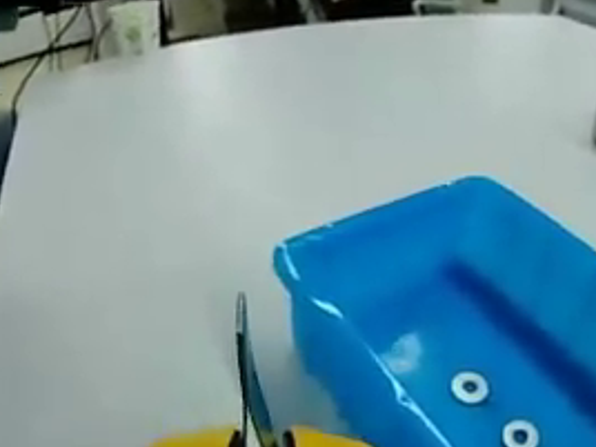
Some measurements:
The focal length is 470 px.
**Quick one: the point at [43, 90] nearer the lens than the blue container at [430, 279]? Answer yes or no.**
No.

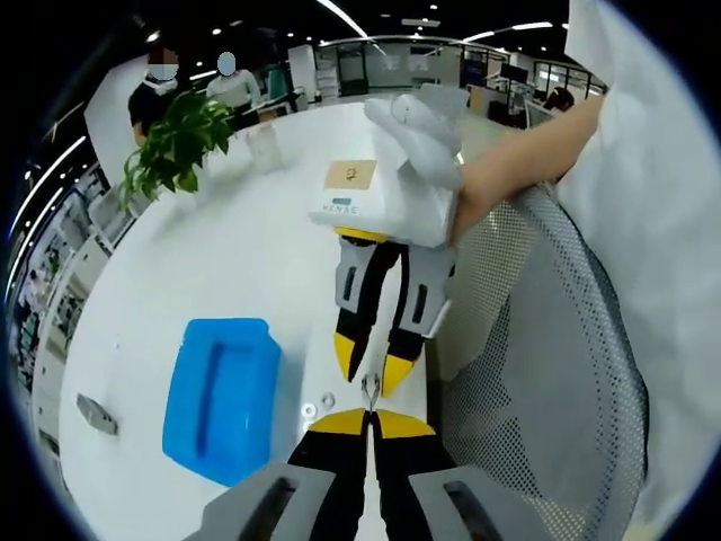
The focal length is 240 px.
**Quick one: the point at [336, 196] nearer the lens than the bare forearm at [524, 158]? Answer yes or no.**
Yes.

